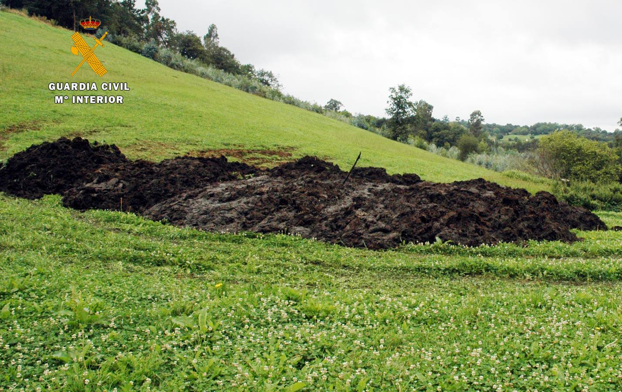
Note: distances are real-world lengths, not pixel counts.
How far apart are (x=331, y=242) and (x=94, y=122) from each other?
60.2 ft

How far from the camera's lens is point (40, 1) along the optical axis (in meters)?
56.3

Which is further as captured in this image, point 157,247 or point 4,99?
point 4,99

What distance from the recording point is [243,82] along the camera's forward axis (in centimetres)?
5756

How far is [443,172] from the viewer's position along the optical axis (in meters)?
26.2

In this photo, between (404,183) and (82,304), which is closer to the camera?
(82,304)

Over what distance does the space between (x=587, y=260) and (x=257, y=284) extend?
6917 millimetres

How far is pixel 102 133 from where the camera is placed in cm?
2112

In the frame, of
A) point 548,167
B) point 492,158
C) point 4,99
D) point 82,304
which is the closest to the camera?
point 82,304

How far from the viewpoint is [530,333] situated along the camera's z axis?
5.36 metres

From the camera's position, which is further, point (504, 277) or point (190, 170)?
point (190, 170)

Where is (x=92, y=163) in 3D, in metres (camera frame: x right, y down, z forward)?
(-7.43, -1.12, 14.54)

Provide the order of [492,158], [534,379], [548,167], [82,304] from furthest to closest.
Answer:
[492,158] → [548,167] → [82,304] → [534,379]

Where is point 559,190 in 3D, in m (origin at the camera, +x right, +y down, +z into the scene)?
(11.45, -0.25, 19.72)

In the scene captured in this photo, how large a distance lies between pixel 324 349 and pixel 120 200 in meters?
8.76

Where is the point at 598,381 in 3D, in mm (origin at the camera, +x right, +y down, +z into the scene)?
(2960, 1912, 4410)

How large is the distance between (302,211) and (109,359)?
680 cm

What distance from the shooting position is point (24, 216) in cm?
986

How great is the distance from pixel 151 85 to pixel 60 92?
400 inches

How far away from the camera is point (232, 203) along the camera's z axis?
37.5 ft

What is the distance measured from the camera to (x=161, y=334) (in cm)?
518

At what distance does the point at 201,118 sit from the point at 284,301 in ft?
82.1

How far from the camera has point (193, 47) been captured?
75.1m
